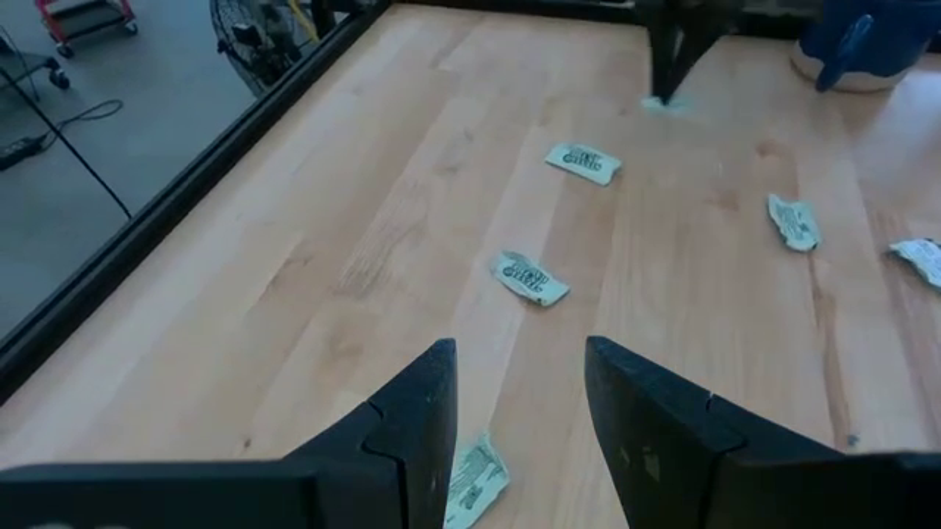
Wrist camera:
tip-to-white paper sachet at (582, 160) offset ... 8 centimetres right, 0 centimetres up and 33 centimetres forward
